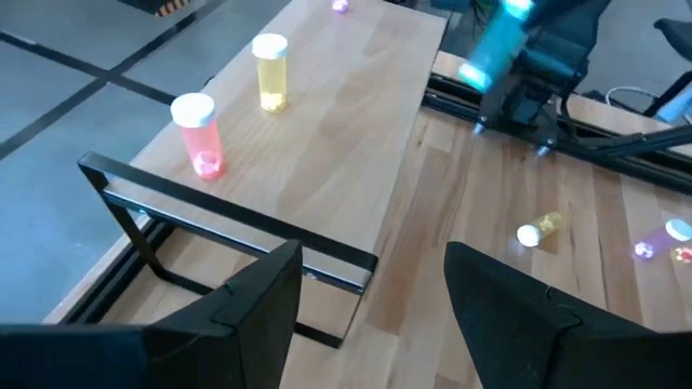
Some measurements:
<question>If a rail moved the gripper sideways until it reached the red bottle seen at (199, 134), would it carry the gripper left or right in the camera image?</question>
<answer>left</answer>
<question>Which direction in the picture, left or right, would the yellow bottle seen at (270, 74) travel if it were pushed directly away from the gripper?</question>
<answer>left</answer>
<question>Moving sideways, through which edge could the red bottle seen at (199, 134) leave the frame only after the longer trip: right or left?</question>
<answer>right</answer>
